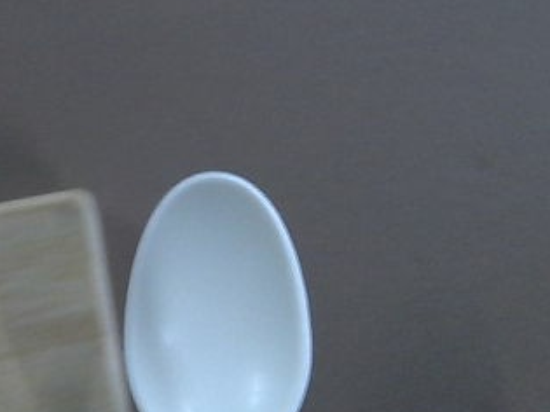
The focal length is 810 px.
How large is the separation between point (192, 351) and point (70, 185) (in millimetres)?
71

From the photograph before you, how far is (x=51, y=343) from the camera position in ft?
0.612

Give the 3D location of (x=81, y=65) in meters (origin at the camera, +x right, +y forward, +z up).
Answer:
(-0.051, 0.211, 0.037)

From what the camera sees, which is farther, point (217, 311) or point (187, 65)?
point (187, 65)

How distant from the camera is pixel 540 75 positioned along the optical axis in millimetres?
240

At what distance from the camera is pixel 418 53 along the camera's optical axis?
23.3 centimetres

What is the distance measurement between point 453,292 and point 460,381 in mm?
24

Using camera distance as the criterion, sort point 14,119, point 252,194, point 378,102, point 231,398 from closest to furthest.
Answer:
point 231,398
point 252,194
point 14,119
point 378,102

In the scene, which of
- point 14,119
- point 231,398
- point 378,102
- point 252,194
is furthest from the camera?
point 378,102

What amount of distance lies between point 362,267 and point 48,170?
0.087m

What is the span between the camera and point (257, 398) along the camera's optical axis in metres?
0.157

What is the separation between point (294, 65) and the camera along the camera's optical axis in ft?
0.736

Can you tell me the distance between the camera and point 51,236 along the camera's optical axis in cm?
18.9

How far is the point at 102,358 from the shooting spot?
0.620ft

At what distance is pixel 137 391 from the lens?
155 mm

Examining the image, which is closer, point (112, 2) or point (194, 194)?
point (194, 194)

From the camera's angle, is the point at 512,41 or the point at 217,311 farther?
the point at 512,41

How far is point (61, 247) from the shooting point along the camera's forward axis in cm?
19.0

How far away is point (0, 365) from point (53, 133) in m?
0.062

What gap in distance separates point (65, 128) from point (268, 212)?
6.5 centimetres

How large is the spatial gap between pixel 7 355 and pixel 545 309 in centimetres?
14.3

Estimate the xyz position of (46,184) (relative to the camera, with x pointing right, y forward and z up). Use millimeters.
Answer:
(-59, 205, 6)

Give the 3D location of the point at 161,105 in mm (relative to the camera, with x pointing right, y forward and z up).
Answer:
(-30, 215, 27)
